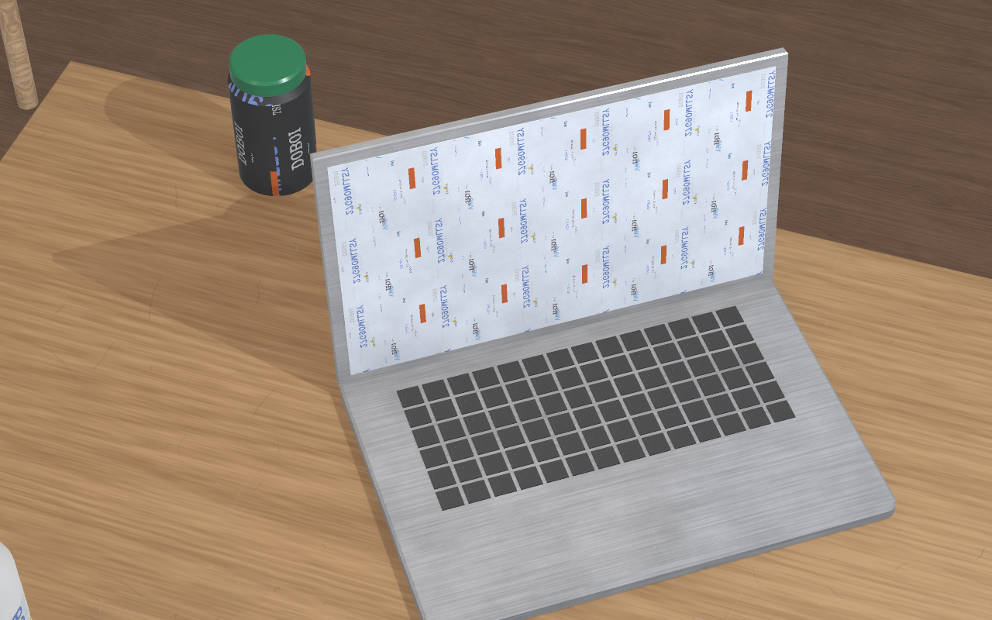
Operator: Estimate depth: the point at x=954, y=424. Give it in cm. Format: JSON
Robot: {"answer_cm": 150}
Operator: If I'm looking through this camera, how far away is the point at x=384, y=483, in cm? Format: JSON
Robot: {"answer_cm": 145}
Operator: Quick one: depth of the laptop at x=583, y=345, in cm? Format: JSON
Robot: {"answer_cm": 153}
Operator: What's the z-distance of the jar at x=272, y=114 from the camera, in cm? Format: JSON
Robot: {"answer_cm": 158}
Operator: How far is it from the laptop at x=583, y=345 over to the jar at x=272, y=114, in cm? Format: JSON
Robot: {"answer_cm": 29}
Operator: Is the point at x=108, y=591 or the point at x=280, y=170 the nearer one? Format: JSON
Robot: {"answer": "point at x=108, y=591"}
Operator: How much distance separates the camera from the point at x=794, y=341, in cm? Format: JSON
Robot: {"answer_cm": 154}
